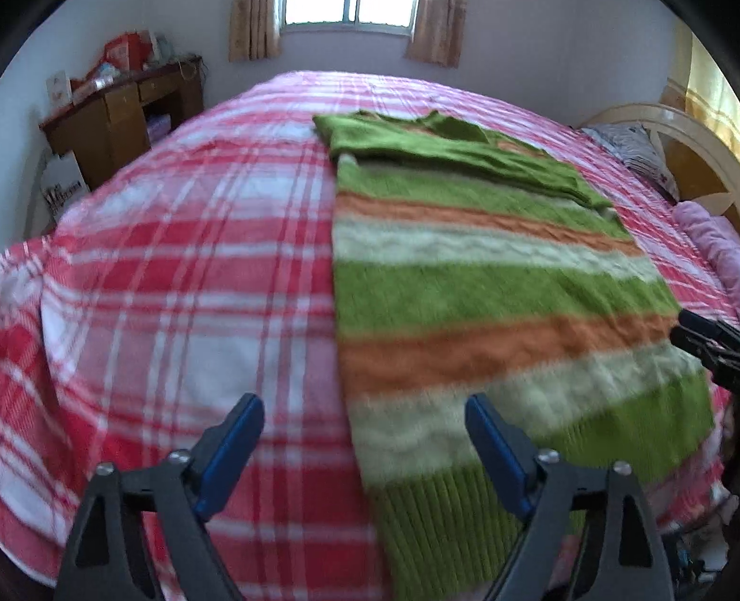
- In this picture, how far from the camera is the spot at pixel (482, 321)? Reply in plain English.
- Maybe 156 mm.
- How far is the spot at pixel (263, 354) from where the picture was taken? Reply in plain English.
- I'd say 139 mm.
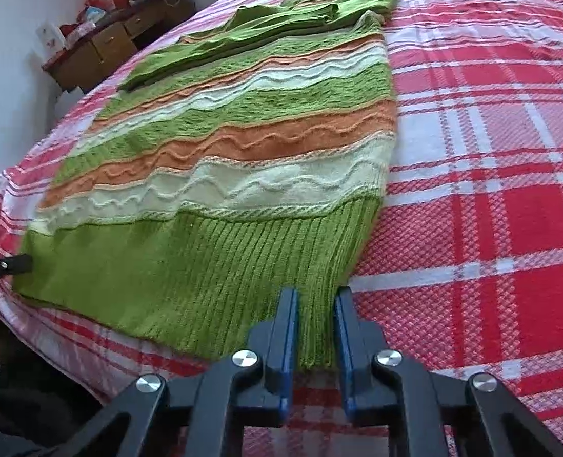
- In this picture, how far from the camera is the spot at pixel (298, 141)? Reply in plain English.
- Maybe 184 mm.
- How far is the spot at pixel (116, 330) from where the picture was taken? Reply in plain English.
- I'd say 165 mm.
